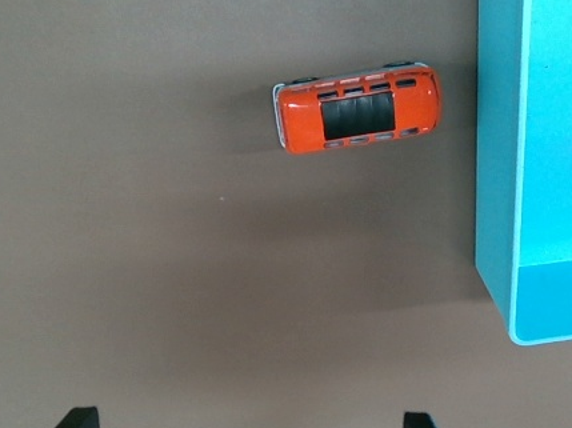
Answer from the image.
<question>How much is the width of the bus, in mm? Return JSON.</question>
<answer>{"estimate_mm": 50}</answer>
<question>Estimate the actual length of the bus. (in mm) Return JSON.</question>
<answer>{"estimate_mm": 116}</answer>
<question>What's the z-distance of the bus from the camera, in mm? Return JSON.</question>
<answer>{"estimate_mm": 355}</answer>
